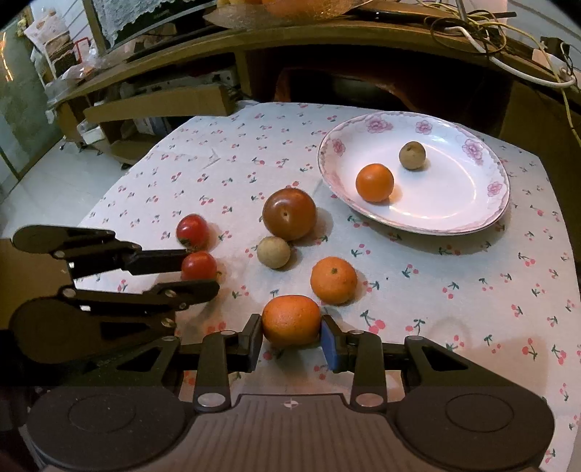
If the robot picked up the orange at (x=333, y=277), it would carry it to the white floral plate at (x=458, y=194) by moving it to the right in the frame.
The orange at (x=333, y=277) is the target; the vertical direction the white floral plate at (x=458, y=194) needs to travel in the image is down.
